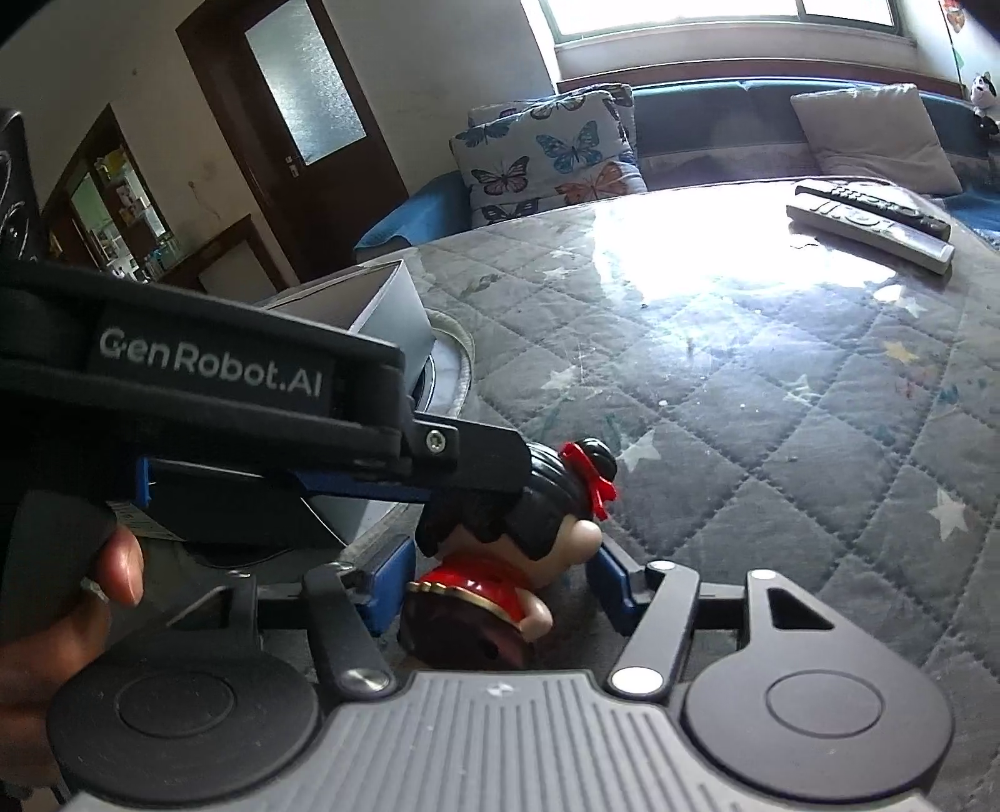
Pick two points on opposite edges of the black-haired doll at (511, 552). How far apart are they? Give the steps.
Real size ≈ 4.8 cm
Opposite edges: (419, 522), (565, 570)
Apparent size = sqrt((565 - 419)^2 + (570 - 522)^2) = 154 px
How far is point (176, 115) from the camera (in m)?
1.690
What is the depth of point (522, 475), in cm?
13.3
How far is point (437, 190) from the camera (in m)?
1.508
